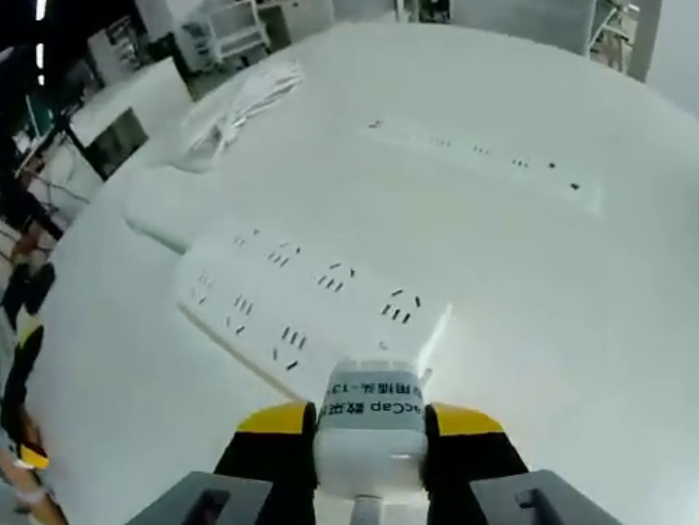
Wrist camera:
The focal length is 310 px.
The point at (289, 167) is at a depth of 0.32 meters.
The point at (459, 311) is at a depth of 0.19 meters.
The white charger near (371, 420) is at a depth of 0.08 meters.
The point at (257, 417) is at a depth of 0.09 meters.
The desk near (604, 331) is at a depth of 0.16 meters.
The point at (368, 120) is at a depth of 0.34 meters.
